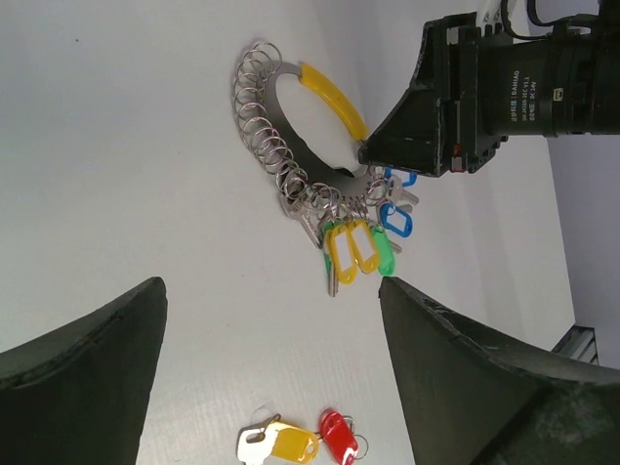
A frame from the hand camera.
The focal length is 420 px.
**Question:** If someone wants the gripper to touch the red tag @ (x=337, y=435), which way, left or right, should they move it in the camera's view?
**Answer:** Right

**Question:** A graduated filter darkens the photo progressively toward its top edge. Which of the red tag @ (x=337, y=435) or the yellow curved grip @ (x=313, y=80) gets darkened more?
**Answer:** The yellow curved grip

